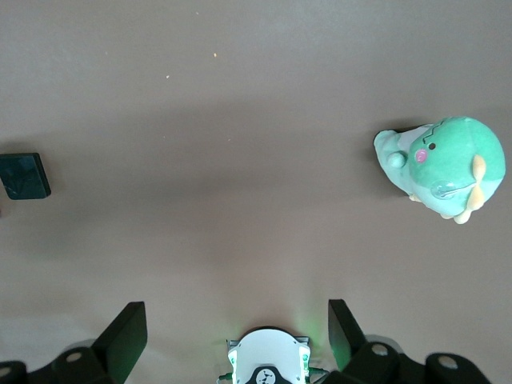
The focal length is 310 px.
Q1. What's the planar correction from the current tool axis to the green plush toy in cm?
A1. right by 23.1 centimeters; up by 7.1 centimeters

